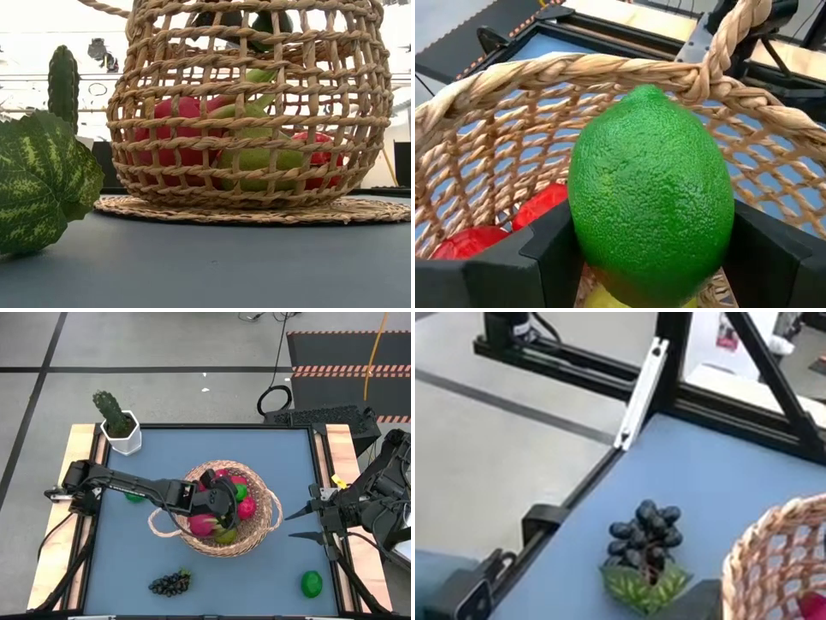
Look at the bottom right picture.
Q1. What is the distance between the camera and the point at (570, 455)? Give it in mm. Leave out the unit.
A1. 2095

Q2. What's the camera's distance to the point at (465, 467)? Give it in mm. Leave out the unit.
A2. 1996

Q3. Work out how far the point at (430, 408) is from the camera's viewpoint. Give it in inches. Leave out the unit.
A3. 88.5

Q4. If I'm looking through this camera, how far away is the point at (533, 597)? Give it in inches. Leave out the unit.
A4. 20.7

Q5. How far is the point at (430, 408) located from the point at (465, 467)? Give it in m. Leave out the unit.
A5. 0.367

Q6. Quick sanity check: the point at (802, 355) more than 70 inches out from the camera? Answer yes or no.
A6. yes

